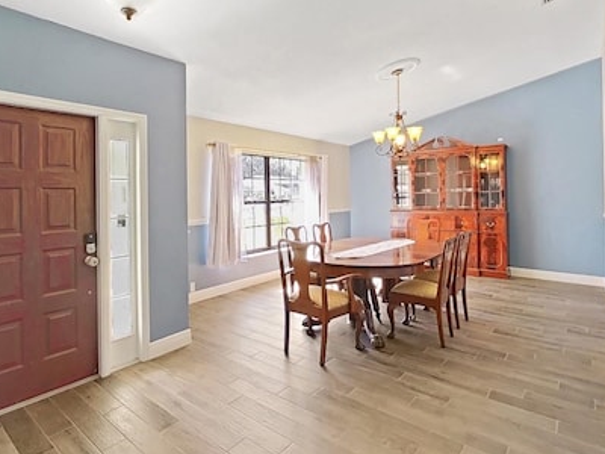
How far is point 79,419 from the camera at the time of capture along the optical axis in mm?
2265

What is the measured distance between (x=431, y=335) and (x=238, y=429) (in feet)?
6.92

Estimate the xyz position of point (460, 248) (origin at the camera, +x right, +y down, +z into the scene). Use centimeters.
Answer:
(139, 17, 375)

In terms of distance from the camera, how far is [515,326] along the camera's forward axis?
4.02 meters

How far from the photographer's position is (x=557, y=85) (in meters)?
5.58

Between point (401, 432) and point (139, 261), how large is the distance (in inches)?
81.1

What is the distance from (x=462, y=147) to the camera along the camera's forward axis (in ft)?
19.5

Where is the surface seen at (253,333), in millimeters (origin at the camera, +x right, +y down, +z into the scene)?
(-489, 978, 3725)

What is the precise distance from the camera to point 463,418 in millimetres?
2466

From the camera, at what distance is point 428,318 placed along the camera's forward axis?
4227mm

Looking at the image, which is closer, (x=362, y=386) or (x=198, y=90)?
(x=362, y=386)

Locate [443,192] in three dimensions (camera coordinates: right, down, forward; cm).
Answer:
(207, -55, 613)

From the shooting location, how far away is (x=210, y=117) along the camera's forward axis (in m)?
4.62

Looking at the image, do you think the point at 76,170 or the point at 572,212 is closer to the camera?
the point at 76,170

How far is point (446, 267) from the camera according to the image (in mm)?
3468

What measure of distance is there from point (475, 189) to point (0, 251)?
224 inches

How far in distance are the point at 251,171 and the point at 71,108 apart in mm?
3262

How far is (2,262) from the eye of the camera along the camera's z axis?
2187 mm

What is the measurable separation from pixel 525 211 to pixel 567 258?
775 millimetres

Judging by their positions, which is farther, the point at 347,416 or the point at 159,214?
the point at 159,214

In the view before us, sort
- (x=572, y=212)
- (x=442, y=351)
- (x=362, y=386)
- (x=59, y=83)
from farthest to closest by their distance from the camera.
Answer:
(x=572, y=212)
(x=442, y=351)
(x=362, y=386)
(x=59, y=83)

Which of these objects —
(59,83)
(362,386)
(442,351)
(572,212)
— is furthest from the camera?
(572,212)

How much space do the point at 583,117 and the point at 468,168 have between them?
4.79 ft
